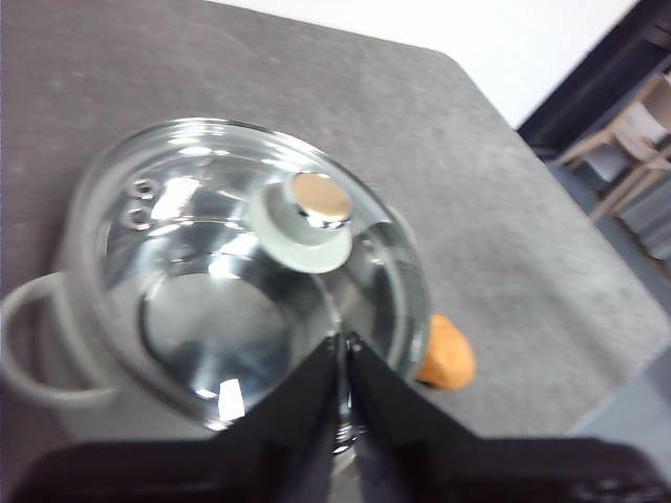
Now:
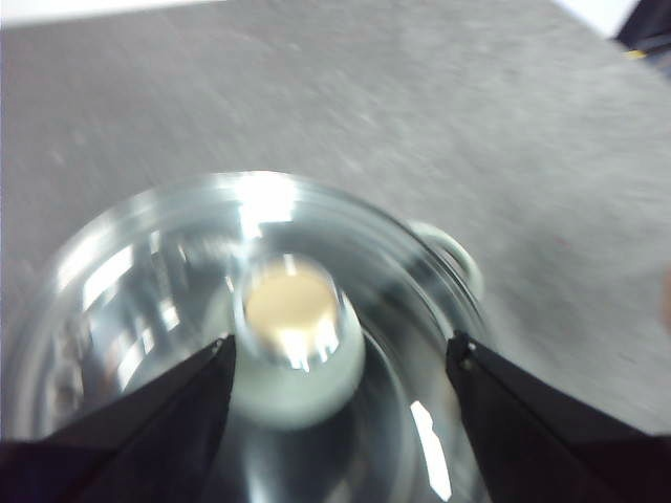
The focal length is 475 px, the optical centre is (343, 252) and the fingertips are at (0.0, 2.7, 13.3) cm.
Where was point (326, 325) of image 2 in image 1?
[338, 214]
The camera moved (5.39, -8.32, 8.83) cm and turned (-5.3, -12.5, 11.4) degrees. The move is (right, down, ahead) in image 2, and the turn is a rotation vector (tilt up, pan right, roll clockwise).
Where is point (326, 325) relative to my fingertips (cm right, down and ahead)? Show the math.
Same point in image 1: (338, 214)
Lens distortion: small
With the camera's turn undone = (338, 214) rotated by (5.3, 12.5, -11.4) degrees = (431, 159)
Parallax in y = 159 - 325 = -166 px
Pixels from centre = 159 - 252 = -93 px
Depth = (focal length * move down - pixels from centre * move ahead) / parallax = (475 * (-8.32) - (-93) * 8.83) / (-166) = (-3952 - (-821.19)) / (-166) = -3130.81 / (-166) = 18.9 cm
Right of the camera = (x - centre x) * depth / focal length = (326 - 343) * 18.9 / 475 = -0.7 cm
Down from the camera = (y - centre y) * depth / focal length = (325 - 252) * 18.9 / 475 = 2.9 cm
From the fingertips = (right, down, depth) - fingertips = (-0.7, 2.9, 18.9) - (0.0, 2.7, 13.3) = (-0.7, 0.2, 5.6) cm
Between the fingers? no
